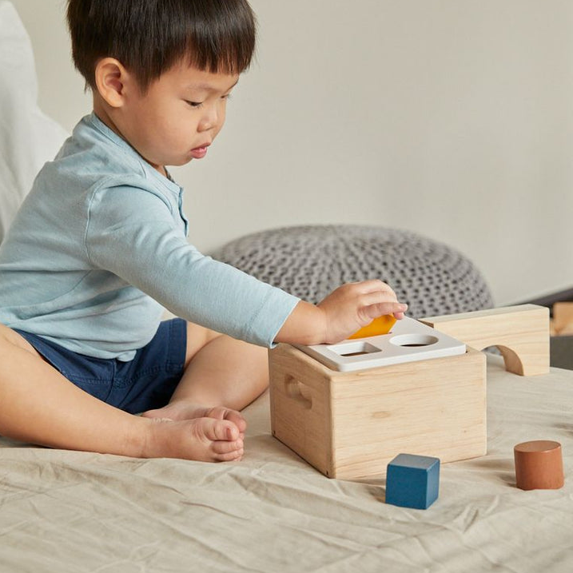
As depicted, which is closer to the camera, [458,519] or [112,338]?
[458,519]

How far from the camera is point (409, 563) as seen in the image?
68 cm

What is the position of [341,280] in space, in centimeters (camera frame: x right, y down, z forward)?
(8, -1, 153)

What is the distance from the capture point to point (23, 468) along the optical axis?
873 millimetres

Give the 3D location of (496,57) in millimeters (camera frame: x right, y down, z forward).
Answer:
(455, -494, 2162)

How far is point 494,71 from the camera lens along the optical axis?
2162 millimetres

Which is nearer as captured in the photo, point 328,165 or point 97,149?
point 97,149

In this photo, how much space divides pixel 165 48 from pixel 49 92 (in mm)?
551

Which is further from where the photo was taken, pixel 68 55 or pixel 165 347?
pixel 68 55

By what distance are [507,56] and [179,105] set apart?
1.36 m

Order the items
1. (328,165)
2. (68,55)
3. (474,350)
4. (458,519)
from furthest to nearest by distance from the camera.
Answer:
(328,165), (68,55), (474,350), (458,519)

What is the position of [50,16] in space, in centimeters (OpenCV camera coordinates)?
(-34, -39, 145)

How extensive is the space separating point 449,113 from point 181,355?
3.70 ft

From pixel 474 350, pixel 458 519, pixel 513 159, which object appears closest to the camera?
pixel 458 519

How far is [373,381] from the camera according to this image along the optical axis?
86 cm

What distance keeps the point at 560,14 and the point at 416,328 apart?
157 cm

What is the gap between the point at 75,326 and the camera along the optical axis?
1045 mm

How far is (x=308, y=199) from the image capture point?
1.87m

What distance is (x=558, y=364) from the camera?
1557 mm

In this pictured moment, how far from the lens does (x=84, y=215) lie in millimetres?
986

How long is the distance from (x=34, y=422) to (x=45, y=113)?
69cm

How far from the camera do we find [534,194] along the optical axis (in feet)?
7.69

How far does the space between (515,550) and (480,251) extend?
1575mm
